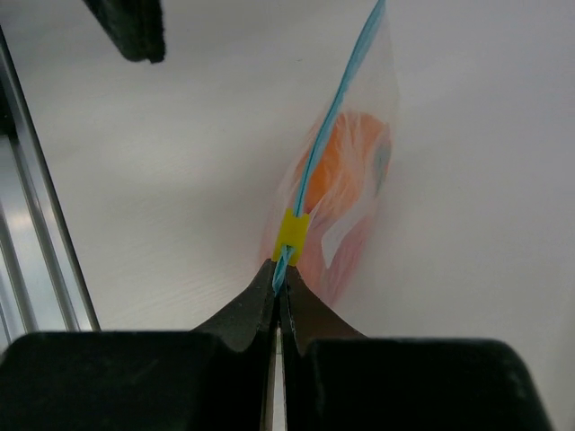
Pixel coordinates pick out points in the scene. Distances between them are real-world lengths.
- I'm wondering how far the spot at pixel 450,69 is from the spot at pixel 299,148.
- approx 8.1 inches
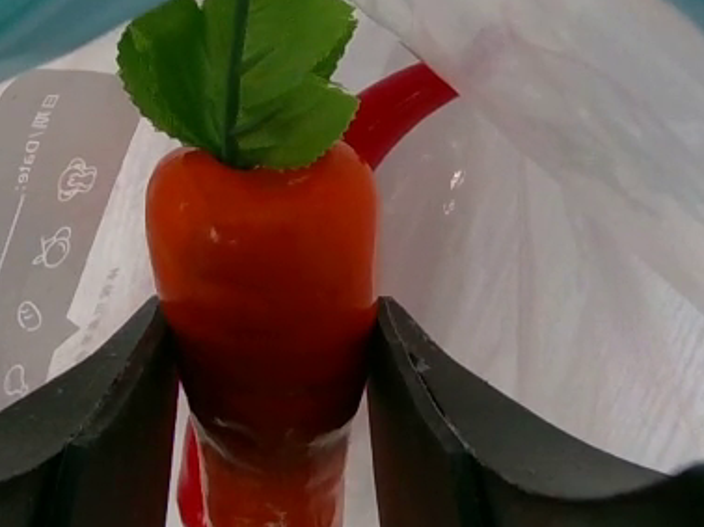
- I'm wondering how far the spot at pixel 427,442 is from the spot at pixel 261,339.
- approx 1.7 inches
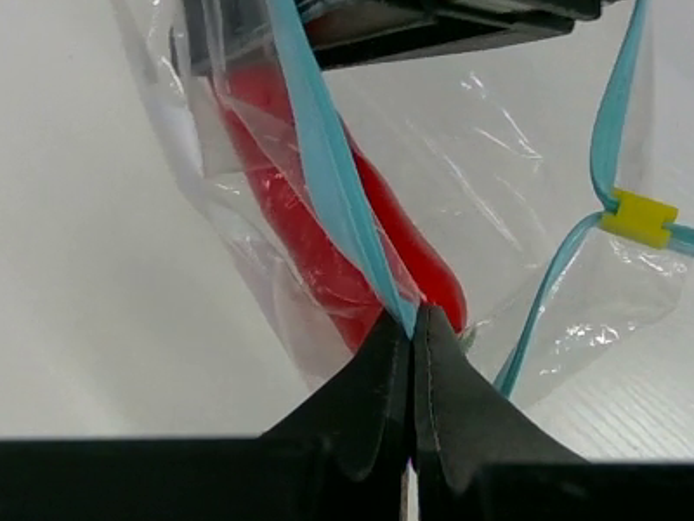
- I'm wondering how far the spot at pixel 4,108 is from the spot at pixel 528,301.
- approx 9.9 inches
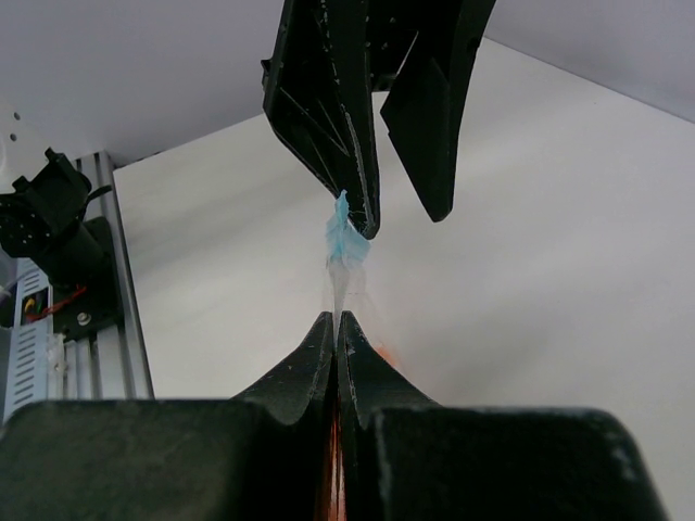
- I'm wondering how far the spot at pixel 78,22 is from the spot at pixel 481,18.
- approx 25.7 inches
